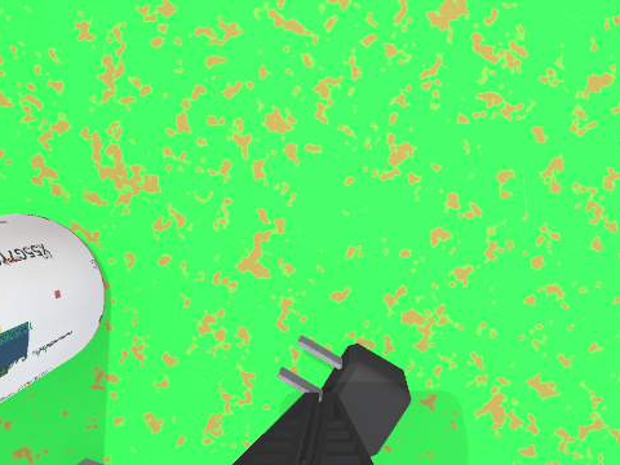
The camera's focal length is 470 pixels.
Operator: Any idea how far the plug located at (359, 389) is from pixel (337, 186)? Tell me briefly.
Robot: The distance is about 2.5 in.
Operator: Checking: how far is the plug located at (359, 389) from my camera right now? Tell me briefly.
Robot: Depth: 5.5 in.
Operator: camera to pixel (43, 262) distance pls
Tell me briefly.
Robot: 5.4 in, roughly.
